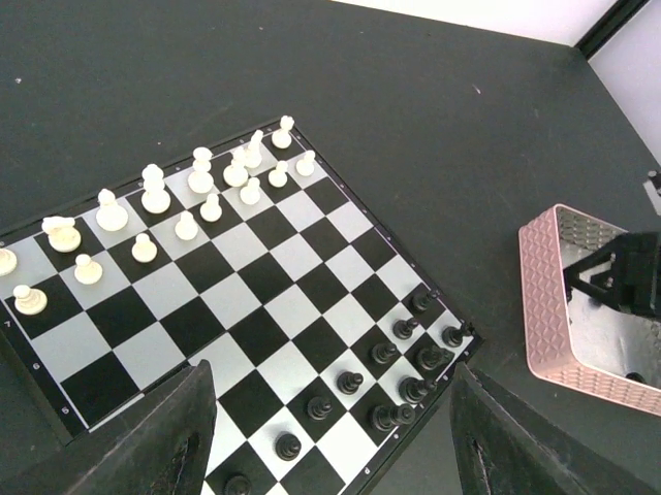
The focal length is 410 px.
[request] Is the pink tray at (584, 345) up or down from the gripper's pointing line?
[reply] down
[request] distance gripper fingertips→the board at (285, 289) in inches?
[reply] ~8.4 inches
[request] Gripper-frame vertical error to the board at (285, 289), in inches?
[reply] down: 3.4 inches
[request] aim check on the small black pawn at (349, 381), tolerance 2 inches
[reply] no
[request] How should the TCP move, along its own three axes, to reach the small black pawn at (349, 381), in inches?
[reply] right: 0.4 inches, down: 5.0 inches, forward: 5.4 inches
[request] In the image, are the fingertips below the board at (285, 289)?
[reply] yes
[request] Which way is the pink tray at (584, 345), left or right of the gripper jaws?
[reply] right
